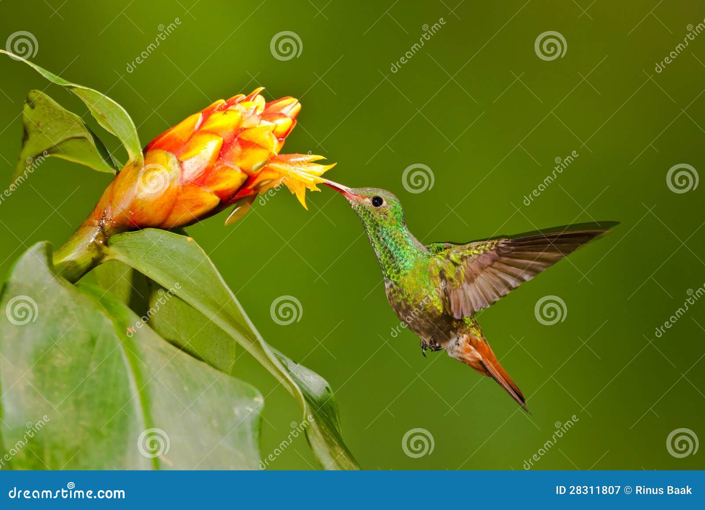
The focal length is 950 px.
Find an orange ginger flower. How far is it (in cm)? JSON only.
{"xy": [197, 176], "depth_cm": 27.7}
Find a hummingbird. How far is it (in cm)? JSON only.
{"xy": [454, 277], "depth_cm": 34.6}
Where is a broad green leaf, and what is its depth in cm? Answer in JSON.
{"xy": [233, 319], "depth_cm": 26.3}
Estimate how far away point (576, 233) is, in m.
0.304
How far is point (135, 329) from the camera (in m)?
0.275
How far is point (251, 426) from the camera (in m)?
0.270
